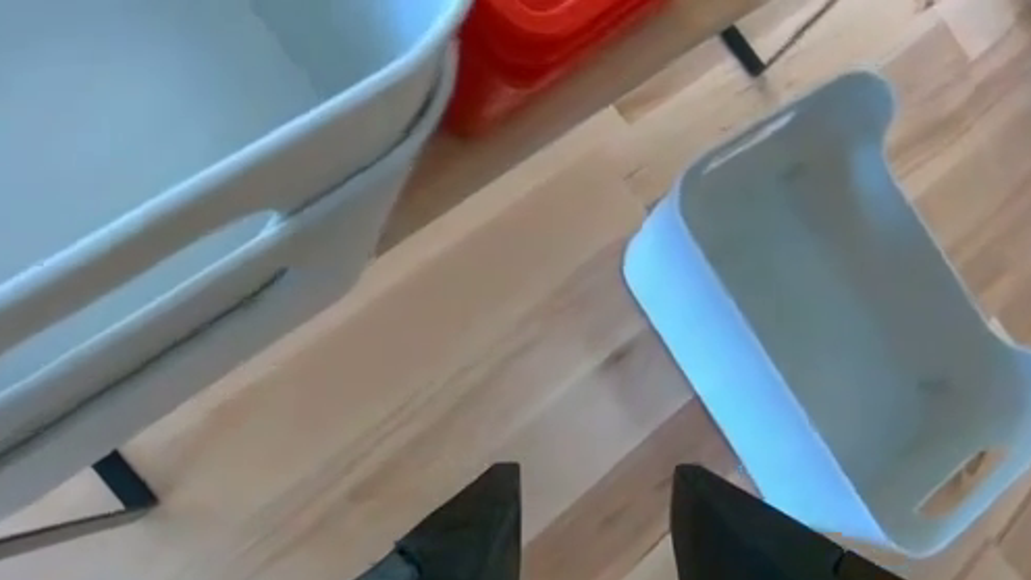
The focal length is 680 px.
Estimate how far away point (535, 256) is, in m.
0.340
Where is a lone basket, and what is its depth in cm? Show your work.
Pixel: (855, 354)
Edge pixels: (716, 421), (952, 270)
Span in the image = sqrt((952 - 716)**2 + (421 - 270)**2) = 280 px
Real span ~ 14.7 cm
Depth = focal length * real span / span in the image = 680 * 14.7 / 280 = 35.7 cm
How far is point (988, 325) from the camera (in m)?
0.340
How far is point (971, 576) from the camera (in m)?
0.381
